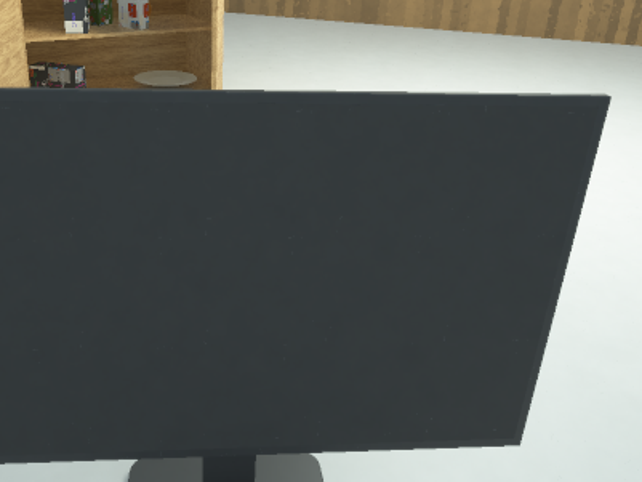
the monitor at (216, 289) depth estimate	23.5 inches.
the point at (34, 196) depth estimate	20.7 inches.
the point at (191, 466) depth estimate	30.7 inches.
